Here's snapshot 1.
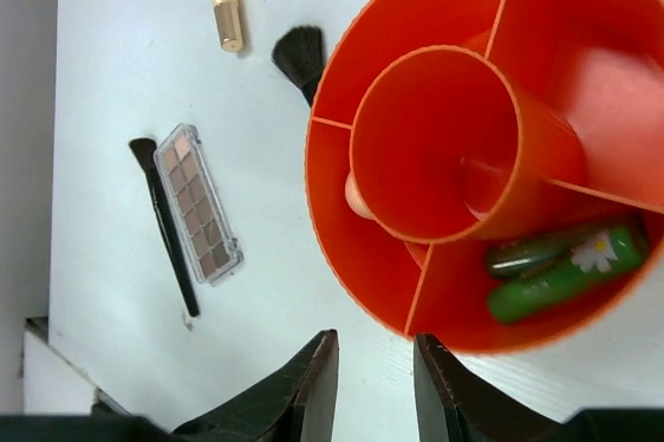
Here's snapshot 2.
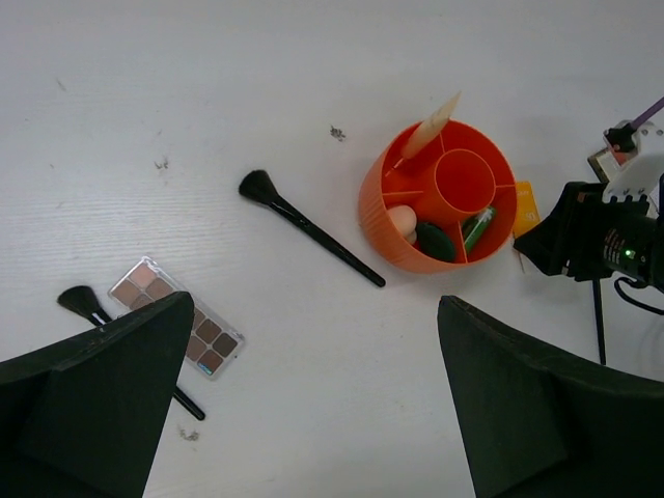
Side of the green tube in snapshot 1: right.
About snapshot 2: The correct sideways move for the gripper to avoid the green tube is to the left.
